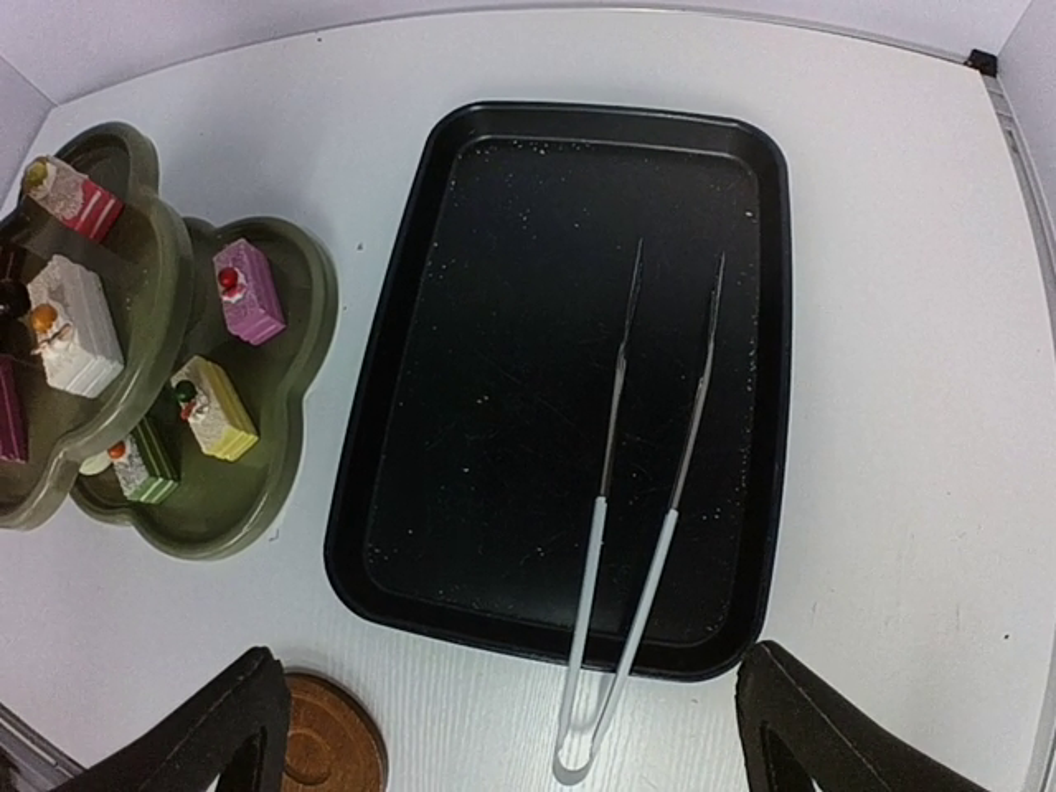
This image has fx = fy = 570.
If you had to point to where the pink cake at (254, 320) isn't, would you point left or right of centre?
right
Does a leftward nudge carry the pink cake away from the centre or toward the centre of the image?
away from the centre
